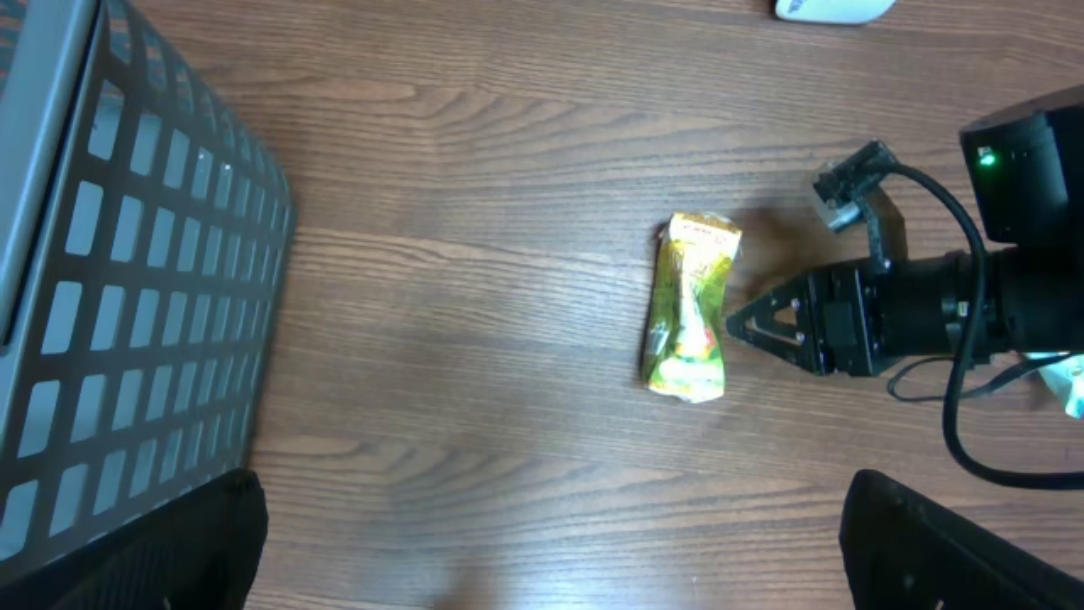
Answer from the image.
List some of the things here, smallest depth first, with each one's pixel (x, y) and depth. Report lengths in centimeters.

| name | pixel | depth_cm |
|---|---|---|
| gray plastic basket | [146, 231] | 23.2 |
| yellow green snack packet | [696, 253] | 40.0 |

